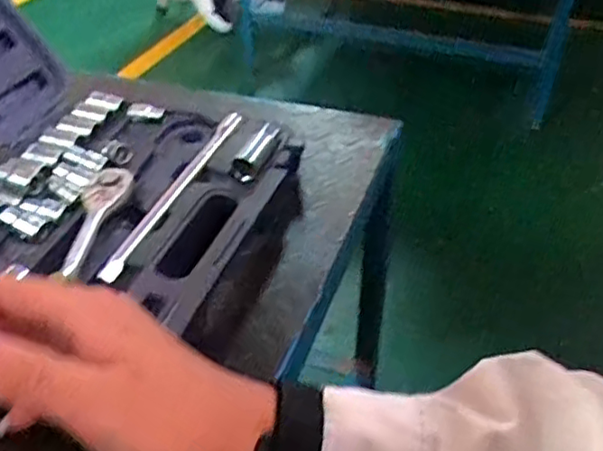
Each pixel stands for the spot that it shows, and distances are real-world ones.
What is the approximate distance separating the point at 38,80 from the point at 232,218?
28.8cm

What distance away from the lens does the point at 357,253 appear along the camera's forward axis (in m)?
0.832

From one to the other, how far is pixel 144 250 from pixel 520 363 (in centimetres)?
29.6

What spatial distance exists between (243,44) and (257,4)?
133 mm

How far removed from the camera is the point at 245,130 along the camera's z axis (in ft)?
2.032

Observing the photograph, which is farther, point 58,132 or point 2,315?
point 58,132

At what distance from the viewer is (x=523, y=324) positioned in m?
0.826

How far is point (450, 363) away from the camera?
90.9 centimetres

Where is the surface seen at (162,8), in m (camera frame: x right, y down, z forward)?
(-0.439, -0.688, 2.001)

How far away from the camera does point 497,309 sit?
2.693 feet

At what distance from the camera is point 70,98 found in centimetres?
66.7

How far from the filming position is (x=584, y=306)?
762 mm

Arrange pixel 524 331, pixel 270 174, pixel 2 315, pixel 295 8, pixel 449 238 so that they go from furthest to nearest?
pixel 295 8, pixel 524 331, pixel 449 238, pixel 270 174, pixel 2 315

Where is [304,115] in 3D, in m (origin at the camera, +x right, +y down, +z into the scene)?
(0.003, -0.119, 0.680)

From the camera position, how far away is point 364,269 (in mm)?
846

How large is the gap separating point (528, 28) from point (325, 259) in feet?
4.004

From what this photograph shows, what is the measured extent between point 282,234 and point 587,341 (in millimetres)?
489

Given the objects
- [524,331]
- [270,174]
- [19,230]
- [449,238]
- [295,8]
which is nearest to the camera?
[19,230]

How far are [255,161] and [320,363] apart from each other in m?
0.481

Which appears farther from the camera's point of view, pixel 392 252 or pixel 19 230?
pixel 392 252

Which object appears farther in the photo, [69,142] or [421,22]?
[421,22]

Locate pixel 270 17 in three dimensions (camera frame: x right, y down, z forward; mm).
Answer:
(-97, -646, 1960)

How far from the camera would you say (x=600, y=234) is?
2.132ft
